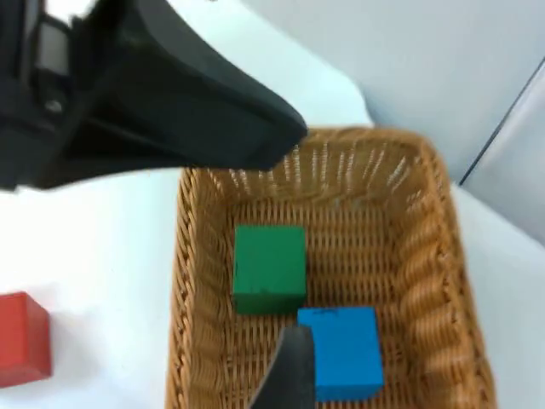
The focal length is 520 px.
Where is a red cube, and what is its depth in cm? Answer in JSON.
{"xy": [21, 337], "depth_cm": 33.7}
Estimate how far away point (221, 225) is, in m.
0.414
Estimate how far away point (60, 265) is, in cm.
41.3
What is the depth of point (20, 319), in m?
0.343
